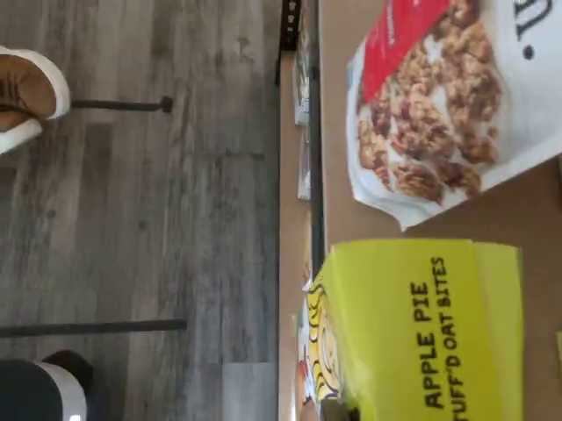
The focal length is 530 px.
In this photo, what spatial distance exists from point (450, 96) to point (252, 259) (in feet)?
2.792

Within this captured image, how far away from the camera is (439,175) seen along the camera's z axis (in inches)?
9.83

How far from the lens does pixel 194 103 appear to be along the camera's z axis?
115.2 centimetres

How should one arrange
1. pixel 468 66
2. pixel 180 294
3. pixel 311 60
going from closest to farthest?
pixel 468 66
pixel 311 60
pixel 180 294

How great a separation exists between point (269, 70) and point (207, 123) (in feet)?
0.621

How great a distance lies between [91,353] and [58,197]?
0.319 meters

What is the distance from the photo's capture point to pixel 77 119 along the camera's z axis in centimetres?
112.5

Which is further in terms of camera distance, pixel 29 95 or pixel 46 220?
pixel 46 220

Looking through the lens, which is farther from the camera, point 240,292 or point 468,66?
point 240,292

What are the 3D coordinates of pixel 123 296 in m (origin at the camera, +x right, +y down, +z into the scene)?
(-0.314, 0.144, 1.012)

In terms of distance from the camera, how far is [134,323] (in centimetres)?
99.7

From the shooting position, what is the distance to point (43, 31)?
46.85 inches

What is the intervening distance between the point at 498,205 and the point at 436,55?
13.6 centimetres

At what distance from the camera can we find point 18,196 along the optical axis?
3.494 ft

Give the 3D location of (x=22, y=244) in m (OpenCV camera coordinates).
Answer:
(-0.516, 0.047, 1.034)

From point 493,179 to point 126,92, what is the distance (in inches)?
41.75

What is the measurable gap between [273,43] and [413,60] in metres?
1.034

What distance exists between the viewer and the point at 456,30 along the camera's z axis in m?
0.210

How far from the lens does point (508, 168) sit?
0.211 metres

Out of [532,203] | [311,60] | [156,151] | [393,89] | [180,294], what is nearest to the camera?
[393,89]

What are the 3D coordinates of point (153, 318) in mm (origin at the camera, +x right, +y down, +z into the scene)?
(-255, 186, 1001)

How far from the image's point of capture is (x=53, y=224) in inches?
41.36

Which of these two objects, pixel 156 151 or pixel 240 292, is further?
pixel 156 151
